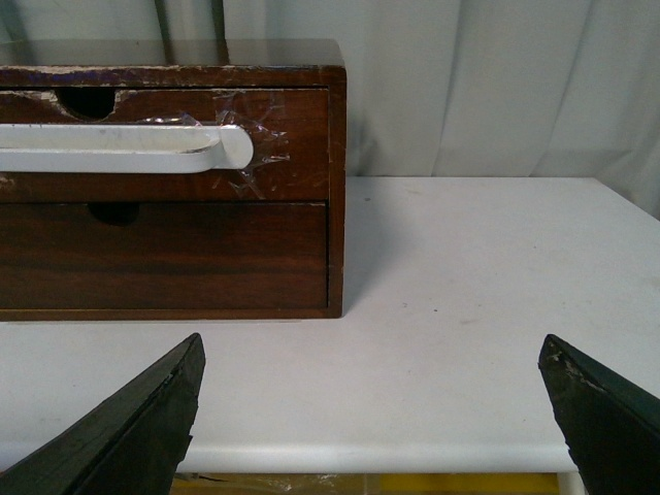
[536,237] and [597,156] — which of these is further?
[597,156]

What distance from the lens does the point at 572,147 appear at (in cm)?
63.4

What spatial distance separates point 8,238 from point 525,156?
66.4 cm

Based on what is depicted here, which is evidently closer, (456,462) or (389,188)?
(456,462)

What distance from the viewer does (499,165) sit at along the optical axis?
65.5cm

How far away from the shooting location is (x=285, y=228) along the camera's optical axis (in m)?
0.319

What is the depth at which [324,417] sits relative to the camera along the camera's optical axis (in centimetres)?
28.9

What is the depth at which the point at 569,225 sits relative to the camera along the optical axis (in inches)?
21.05

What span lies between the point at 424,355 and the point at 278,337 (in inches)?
4.86

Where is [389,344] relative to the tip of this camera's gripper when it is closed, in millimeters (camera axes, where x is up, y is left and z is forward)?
(-56, -42, 249)

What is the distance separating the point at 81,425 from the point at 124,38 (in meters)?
0.607

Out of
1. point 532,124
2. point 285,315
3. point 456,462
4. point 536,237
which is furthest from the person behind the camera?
point 532,124

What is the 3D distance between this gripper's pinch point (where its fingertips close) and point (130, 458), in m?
0.054

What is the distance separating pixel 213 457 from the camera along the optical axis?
0.266 meters

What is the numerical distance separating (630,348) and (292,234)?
11.86 inches

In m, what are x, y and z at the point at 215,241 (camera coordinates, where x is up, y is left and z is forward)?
(0.008, 0.091, 0.326)

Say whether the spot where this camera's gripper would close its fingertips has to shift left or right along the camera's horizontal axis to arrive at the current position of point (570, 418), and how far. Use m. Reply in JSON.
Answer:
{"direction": "right", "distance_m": 0.044}

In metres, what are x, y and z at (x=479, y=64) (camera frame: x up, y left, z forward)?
(0.257, -0.203, 0.557)

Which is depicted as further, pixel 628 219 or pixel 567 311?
pixel 628 219

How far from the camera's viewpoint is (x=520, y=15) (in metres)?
0.523

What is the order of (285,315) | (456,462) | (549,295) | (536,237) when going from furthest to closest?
(536,237)
(549,295)
(285,315)
(456,462)

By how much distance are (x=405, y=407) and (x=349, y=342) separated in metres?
0.076

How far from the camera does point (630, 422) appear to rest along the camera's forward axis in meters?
0.073

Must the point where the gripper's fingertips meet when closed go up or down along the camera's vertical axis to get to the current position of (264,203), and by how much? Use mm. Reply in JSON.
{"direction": "up", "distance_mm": 59}

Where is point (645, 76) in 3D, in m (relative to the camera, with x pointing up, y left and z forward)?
(0.246, -0.440, 0.569)

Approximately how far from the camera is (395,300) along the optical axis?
1.315 ft

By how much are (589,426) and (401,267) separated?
0.371 m
